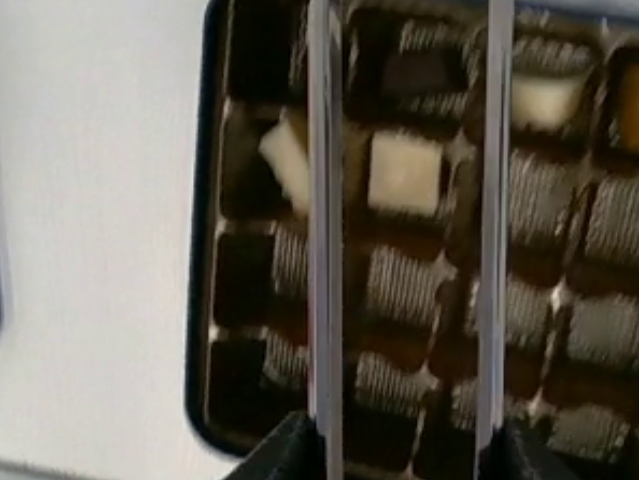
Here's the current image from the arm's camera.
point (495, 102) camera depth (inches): 11.7
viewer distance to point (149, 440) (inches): 16.4
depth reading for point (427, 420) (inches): 13.2
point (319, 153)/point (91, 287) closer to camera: point (319, 153)
